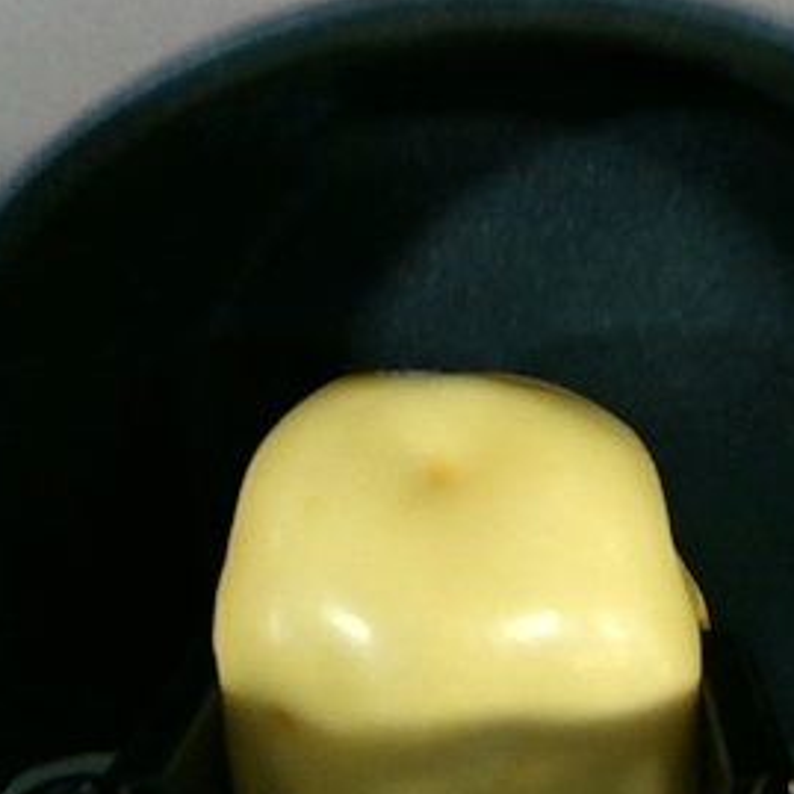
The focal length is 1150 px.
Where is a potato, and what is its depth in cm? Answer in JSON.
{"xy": [461, 659], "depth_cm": 13.3}
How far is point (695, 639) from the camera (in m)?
0.143
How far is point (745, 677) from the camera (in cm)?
14.0
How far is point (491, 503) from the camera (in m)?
0.141
